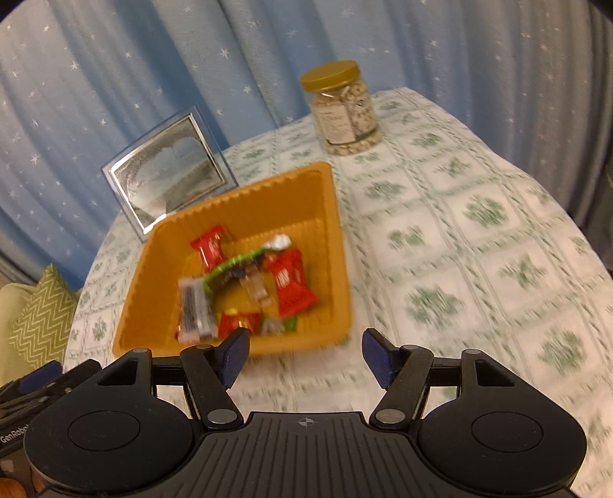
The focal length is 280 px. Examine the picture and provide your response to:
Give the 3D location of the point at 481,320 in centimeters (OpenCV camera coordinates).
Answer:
(15.4, 4.8, 21.4)

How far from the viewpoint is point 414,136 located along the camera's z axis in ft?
1.318

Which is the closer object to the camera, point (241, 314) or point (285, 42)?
point (241, 314)

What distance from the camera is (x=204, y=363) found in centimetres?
8.0

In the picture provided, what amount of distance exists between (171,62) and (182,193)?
1.291ft

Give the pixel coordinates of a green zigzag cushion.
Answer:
(38, 318)

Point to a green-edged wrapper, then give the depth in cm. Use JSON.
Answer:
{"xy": [234, 268], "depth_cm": 31.7}

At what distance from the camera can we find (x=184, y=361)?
0.080 meters

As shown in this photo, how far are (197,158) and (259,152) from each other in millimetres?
156

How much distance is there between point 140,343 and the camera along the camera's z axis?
0.293 metres

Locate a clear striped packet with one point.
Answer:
(196, 308)

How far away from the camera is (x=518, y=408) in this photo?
50mm

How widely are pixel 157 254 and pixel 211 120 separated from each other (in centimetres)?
39.5

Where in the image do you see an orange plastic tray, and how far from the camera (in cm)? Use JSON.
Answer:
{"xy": [153, 275], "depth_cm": 34.5}

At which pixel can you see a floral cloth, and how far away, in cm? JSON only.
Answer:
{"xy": [478, 237], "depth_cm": 26.2}

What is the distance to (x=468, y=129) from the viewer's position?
1.224 ft

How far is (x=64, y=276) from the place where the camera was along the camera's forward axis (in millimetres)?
910

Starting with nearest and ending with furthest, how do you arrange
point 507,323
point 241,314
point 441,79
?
1. point 507,323
2. point 241,314
3. point 441,79

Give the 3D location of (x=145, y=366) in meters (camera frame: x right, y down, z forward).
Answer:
(-0.049, 0.031, 0.073)

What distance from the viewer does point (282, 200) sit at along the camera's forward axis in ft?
1.120

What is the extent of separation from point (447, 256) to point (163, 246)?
14.39 inches

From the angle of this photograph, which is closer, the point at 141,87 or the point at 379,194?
the point at 379,194
